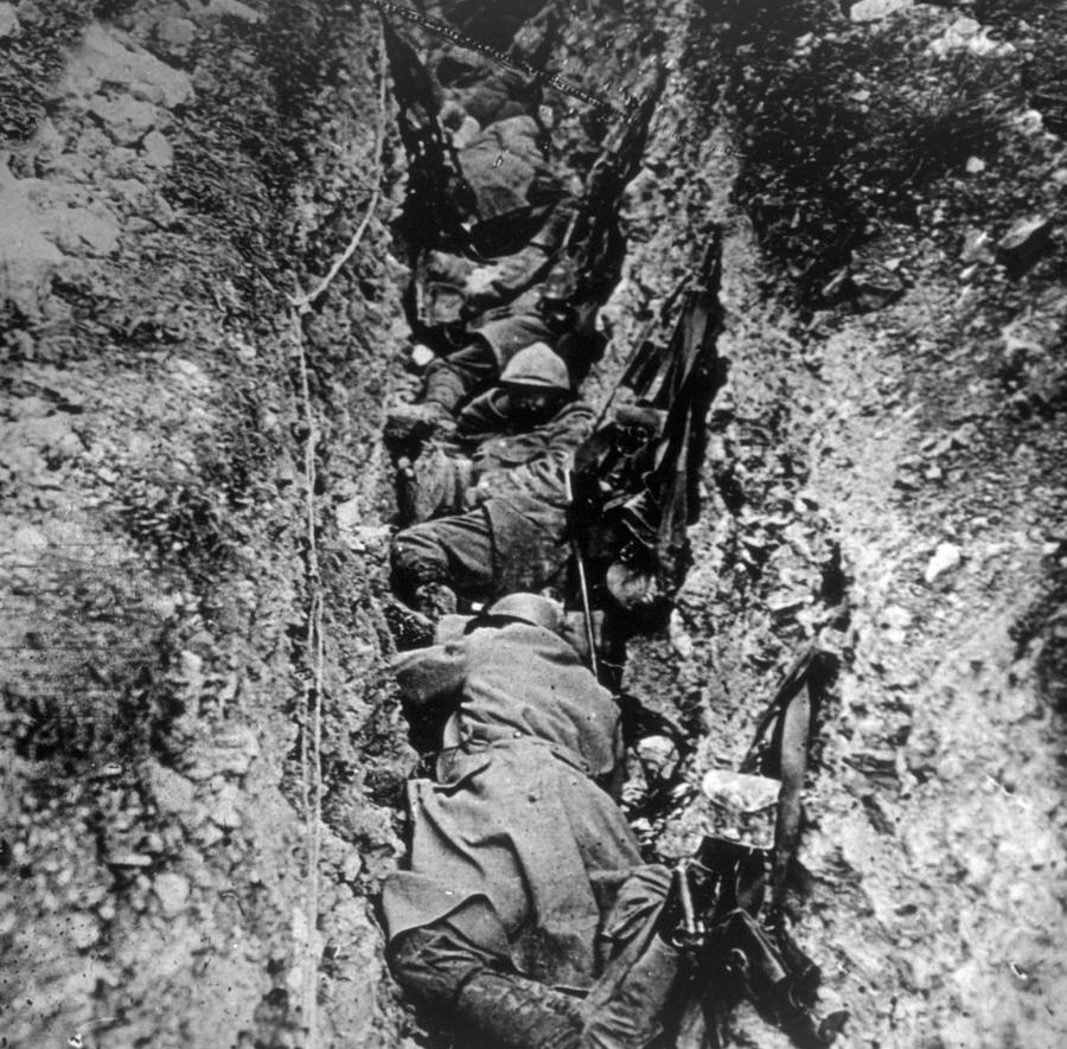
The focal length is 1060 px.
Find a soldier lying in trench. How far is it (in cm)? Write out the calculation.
Position in the image: (556, 864)
Edges: (425, 651), (681, 1046)
Size in the image = √((681 - 425)² + (1046 - 651)²) = 471 px
Actual size ≈ 104.9 cm
Depth = focal length · actual size / size in the image = 1060 · 104.9 / 471 = 236.1 cm
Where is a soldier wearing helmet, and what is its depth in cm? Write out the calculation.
Position in the image: (494, 492)
Edges: (433, 613), (561, 362)
Size in the image = √((561 - 433)² + (613 - 362)²) = 282 px
Actual size ≈ 77.0 cm
Depth = focal length · actual size / size in the image = 1060 · 77.0 / 282 = 289.4 cm
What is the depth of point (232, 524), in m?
2.636
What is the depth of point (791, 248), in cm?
296.9
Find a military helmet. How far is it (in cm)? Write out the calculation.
Position in the image: (530, 611)
Edges: (491, 605), (562, 616)
Size in the image = √((562 - 491)² + (616 - 605)²) = 72 px
Actual size ≈ 18.5 cm
Depth = focal length · actual size / size in the image = 1060 · 18.5 / 72 = 272.4 cm
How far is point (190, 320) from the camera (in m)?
2.762
